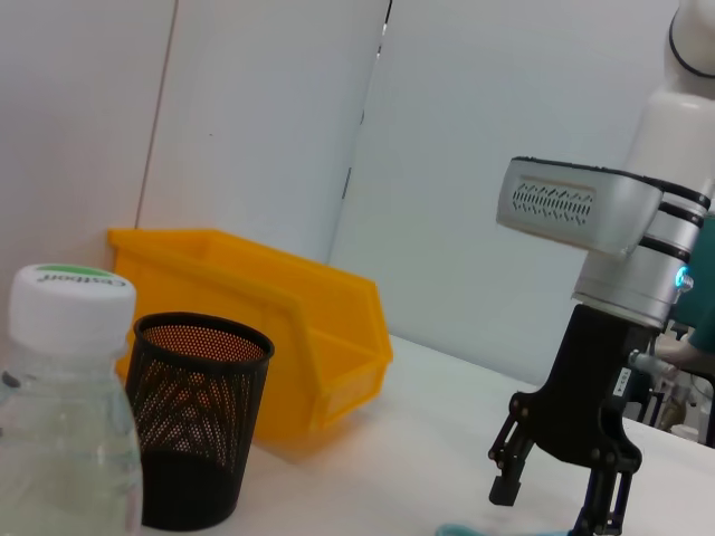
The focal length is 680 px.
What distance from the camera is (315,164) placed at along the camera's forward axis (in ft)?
2.730

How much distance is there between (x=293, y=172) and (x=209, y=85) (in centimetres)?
20.2

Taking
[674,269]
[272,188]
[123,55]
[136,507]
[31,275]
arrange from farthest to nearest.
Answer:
[272,188] > [123,55] > [674,269] > [136,507] > [31,275]

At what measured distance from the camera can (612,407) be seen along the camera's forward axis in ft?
1.382

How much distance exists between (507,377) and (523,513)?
34.4 cm

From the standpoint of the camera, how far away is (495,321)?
87.3 cm

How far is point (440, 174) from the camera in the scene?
2.888ft

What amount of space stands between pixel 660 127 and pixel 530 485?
0.301 meters

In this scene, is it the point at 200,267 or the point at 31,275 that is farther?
the point at 200,267

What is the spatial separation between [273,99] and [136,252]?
247mm

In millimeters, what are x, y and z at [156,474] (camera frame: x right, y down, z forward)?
(-107, 114, 383)

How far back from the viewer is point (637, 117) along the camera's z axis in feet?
2.607

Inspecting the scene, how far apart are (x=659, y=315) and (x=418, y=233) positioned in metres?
0.507

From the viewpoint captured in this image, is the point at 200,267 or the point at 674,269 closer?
the point at 674,269

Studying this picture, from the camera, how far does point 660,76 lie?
77.9 centimetres

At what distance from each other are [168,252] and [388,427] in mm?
245

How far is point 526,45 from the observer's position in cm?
82.5

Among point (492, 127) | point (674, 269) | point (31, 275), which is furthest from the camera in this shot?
point (492, 127)

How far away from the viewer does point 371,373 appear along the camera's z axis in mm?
572

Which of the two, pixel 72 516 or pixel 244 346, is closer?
pixel 72 516

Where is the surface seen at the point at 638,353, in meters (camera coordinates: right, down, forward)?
(0.174, 0.050, 0.413)

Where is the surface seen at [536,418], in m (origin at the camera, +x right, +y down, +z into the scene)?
(0.121, 0.096, 0.444)

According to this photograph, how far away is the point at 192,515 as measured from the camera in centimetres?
39.0
